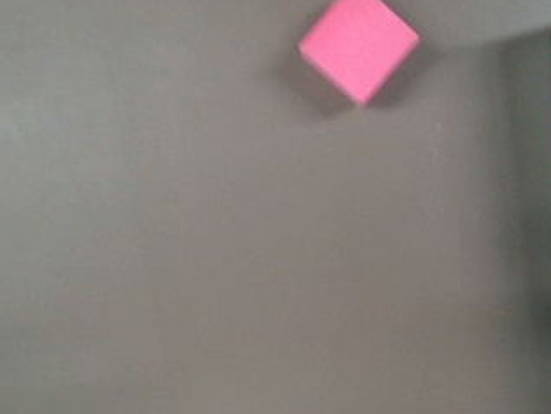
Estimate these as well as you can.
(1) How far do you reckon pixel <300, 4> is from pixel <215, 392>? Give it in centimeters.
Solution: Roughly 32 centimeters.
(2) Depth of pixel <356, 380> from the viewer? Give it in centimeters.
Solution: I'd say 54 centimeters.
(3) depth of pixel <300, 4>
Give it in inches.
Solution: The depth is 20 inches.
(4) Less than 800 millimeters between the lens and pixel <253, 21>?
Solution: yes
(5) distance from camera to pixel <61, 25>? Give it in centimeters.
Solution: Approximately 53 centimeters.
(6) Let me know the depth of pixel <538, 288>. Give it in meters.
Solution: I'd estimate 0.52 meters.
